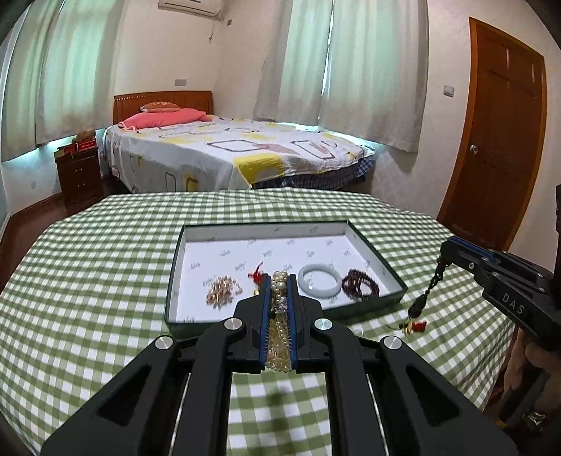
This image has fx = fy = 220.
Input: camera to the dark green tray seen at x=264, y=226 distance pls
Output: I'd estimate 408 mm.
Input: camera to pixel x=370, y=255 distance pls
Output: I'd estimate 376 mm.
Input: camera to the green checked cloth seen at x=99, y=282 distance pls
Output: I'd estimate 254 mm.
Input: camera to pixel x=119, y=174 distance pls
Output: I'd estimate 1375 mm.
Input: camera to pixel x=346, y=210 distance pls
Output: I'd estimate 562 mm.
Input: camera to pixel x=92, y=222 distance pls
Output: I'd estimate 390 mm.
